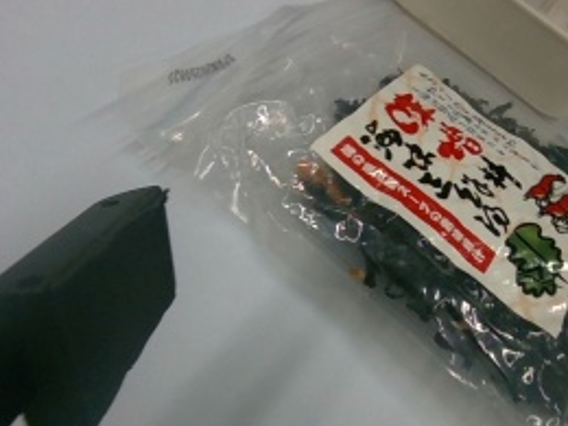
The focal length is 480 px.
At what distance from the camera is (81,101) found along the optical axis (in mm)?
208

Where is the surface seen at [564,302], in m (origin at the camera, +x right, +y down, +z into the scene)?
(0.112, 0.036, 0.176)

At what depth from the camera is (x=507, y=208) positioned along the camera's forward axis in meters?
0.198

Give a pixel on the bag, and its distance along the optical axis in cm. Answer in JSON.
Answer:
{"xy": [448, 221], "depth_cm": 18.6}

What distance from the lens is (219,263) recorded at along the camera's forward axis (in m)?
0.184

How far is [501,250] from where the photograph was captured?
0.185 metres

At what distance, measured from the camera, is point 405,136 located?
0.688 feet

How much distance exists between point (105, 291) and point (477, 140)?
0.642ft

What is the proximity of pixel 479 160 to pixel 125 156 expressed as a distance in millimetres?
155

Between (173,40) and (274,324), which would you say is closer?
(274,324)

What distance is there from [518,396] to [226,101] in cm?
17.5

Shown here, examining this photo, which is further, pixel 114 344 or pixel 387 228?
pixel 387 228

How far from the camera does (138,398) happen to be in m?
0.153

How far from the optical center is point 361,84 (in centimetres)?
24.8

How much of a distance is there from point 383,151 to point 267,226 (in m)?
0.059

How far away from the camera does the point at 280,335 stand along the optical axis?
0.570 ft

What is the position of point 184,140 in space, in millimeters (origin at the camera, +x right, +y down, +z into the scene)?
(-41, -30, 209)

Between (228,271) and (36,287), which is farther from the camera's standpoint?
(228,271)
